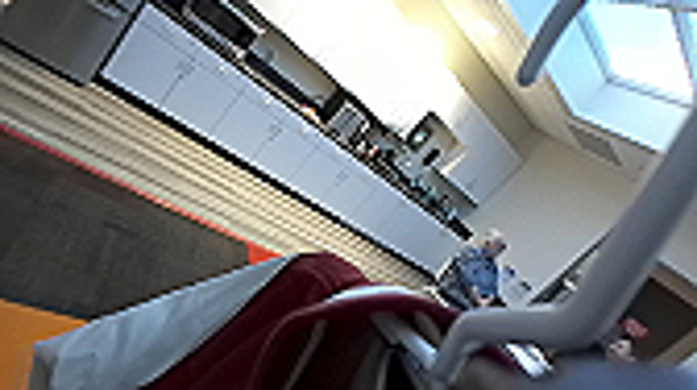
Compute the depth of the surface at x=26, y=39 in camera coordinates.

2.78 metres.

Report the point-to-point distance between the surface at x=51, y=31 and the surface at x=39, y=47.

0.16 metres.

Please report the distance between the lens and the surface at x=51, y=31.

2.82 metres.

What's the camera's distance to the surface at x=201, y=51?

3.40 metres.

